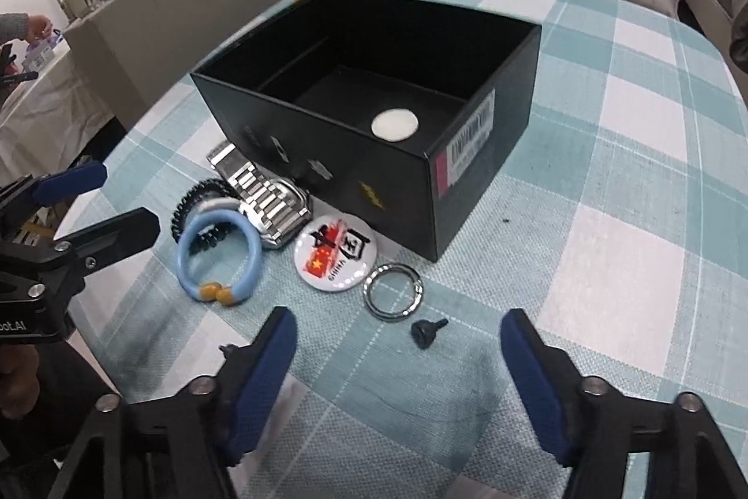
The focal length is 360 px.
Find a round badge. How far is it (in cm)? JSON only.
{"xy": [337, 248], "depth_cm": 17.4}
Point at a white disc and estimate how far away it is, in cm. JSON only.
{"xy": [391, 125], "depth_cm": 22.3}
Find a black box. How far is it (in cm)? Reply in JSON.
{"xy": [295, 91], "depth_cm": 25.3}
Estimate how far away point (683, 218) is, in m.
0.162
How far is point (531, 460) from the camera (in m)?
0.114
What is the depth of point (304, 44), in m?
0.242
